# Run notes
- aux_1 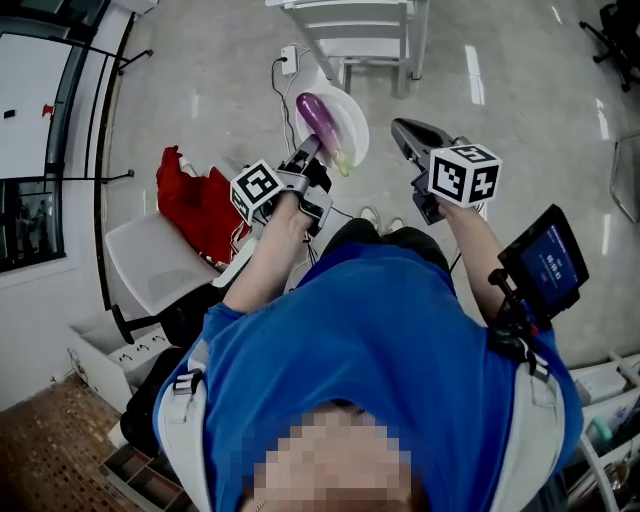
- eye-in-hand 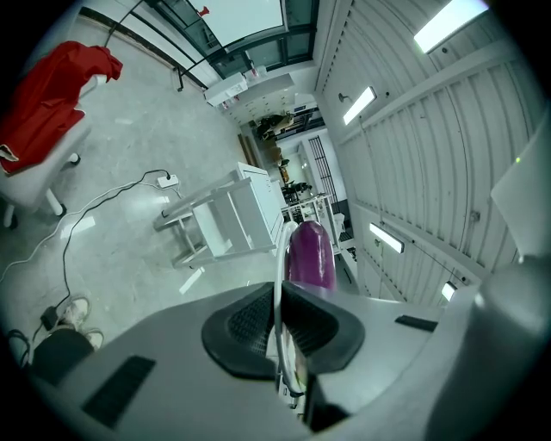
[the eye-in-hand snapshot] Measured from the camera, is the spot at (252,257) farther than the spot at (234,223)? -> Yes
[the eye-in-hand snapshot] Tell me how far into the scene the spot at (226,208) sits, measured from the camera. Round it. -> 71 centimetres
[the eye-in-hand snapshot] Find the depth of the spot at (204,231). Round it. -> 69 centimetres
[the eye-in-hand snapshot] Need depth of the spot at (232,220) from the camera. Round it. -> 73 centimetres
